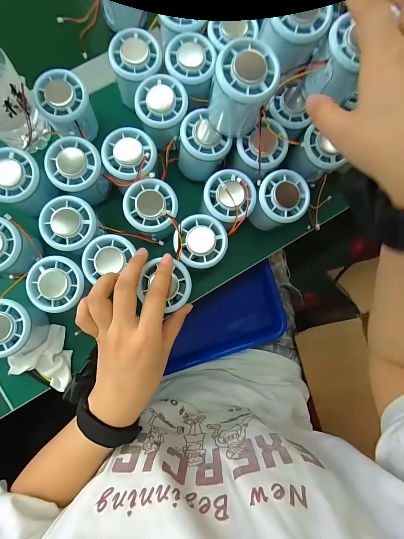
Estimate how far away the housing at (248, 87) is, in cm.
25.8
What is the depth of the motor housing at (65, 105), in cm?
30.1
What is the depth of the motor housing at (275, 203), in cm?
31.0
